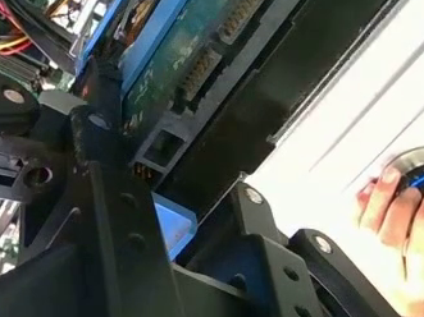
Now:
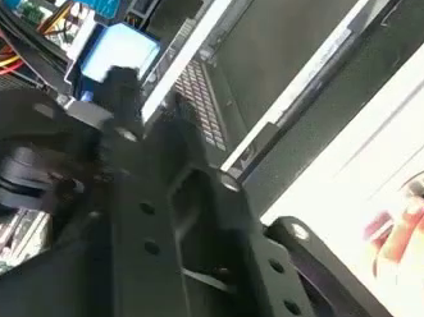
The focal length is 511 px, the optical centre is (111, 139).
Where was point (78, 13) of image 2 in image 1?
[80, 0]
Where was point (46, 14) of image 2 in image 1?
[51, 1]
